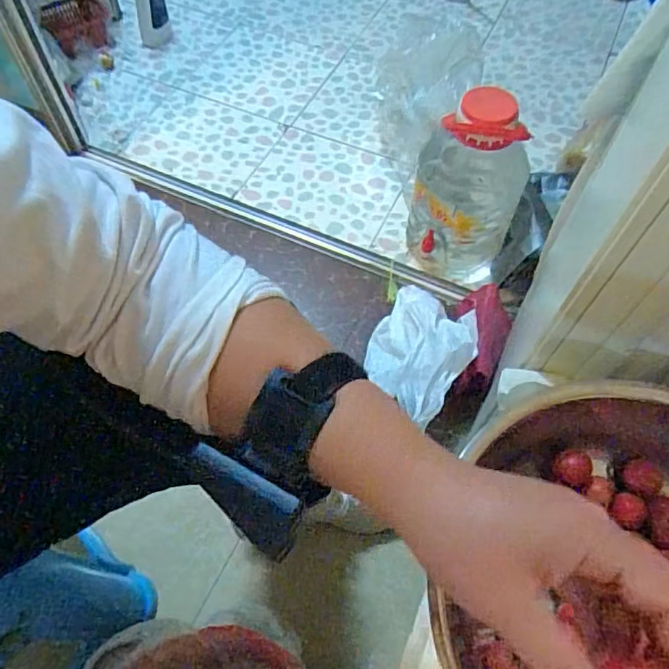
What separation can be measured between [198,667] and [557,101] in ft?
4.161

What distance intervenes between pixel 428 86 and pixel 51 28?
2.547ft

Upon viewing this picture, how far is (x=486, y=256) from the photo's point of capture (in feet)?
3.150

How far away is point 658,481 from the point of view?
43.2 centimetres

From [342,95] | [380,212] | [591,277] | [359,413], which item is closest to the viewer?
[359,413]

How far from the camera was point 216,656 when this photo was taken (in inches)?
18.96

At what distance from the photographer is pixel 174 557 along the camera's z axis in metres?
0.718

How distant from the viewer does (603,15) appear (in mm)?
1385

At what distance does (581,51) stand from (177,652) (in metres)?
1.492

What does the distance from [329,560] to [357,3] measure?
4.244 feet

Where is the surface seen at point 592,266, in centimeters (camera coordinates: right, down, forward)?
(19.2, -5.0, 40.8)

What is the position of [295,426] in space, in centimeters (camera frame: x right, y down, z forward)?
(-2.0, 4.6, 27.3)

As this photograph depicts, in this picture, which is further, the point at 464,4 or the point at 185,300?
the point at 464,4

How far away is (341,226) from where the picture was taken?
3.354 ft

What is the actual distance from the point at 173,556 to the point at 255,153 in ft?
2.475

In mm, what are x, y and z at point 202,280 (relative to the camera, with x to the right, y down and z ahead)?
(-70, -29, 291)

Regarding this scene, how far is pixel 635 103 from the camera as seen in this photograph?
1.958 ft

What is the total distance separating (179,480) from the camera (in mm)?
421

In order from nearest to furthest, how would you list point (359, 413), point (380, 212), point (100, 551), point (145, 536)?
point (359, 413)
point (100, 551)
point (145, 536)
point (380, 212)

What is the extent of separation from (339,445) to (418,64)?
40.24 inches

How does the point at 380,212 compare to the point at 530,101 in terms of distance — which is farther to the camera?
the point at 530,101

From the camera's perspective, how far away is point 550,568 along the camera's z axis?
0.225 meters

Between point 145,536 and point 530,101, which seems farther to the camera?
point 530,101
